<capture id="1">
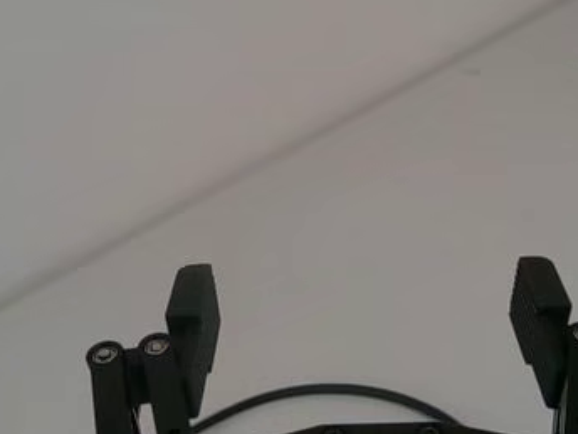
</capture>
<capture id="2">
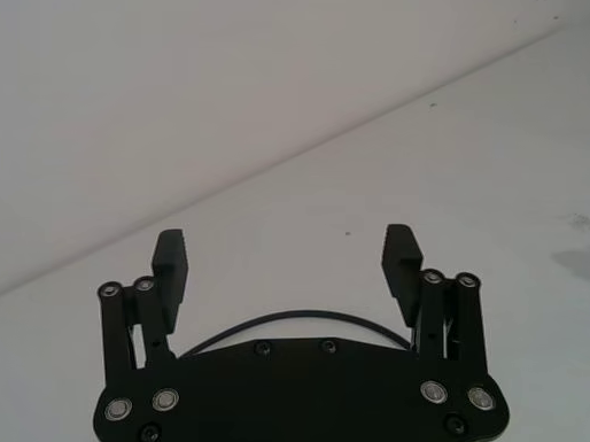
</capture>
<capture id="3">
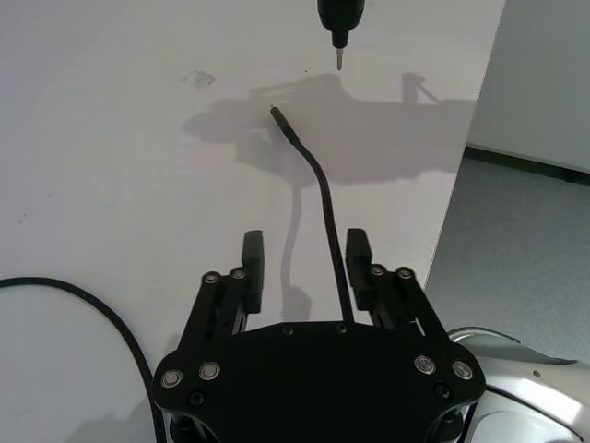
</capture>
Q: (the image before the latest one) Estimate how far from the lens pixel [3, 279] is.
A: around 44.9 centimeters
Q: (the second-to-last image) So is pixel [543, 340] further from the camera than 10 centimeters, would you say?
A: yes
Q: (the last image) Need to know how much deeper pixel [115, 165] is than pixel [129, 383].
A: around 6.2 centimeters
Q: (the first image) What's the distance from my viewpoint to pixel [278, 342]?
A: around 37.9 centimeters
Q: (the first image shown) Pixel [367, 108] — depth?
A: around 59.6 centimeters
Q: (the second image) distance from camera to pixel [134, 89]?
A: around 42.9 centimeters
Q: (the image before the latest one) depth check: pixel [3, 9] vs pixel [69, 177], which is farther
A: pixel [69, 177]
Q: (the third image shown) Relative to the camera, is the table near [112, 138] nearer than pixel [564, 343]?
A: yes
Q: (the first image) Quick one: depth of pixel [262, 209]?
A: around 50.2 centimeters
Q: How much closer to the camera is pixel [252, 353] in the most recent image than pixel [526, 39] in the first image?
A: 52.5 centimeters
